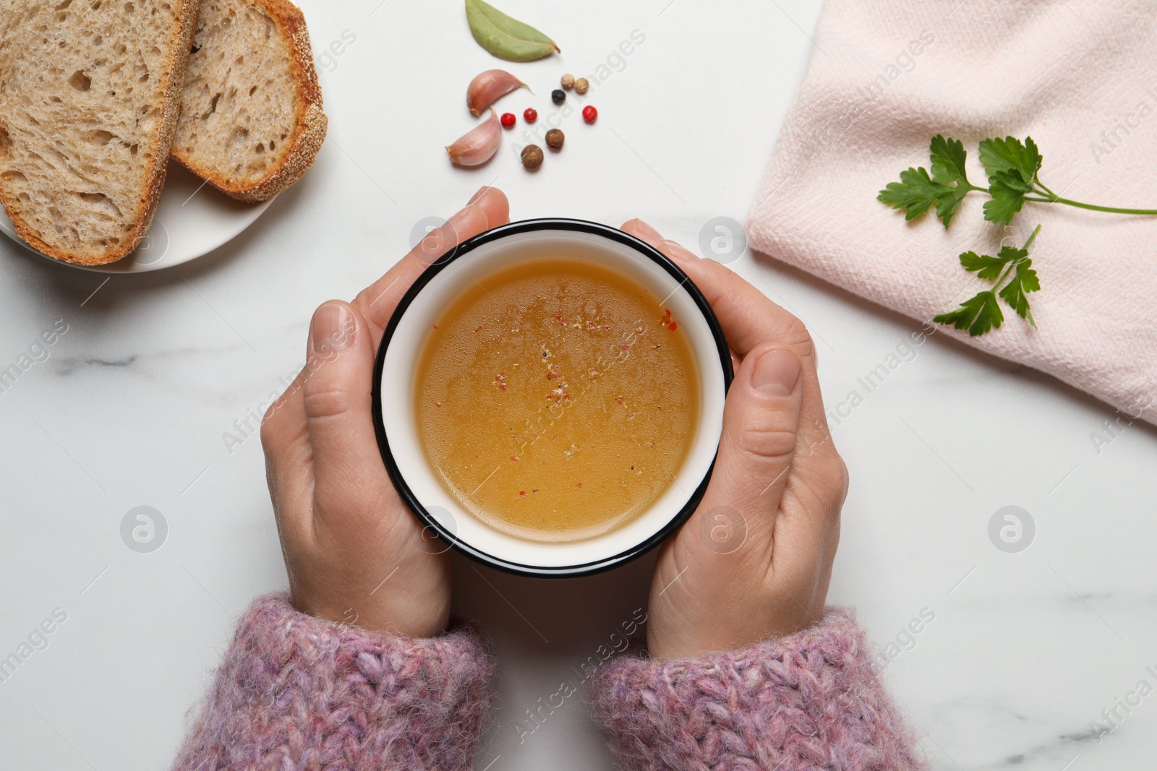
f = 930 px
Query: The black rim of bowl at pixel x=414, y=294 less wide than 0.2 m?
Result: Yes.
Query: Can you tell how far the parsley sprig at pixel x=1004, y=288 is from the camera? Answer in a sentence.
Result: The z-distance from the camera to the parsley sprig at pixel x=1004, y=288 is 0.362 m.
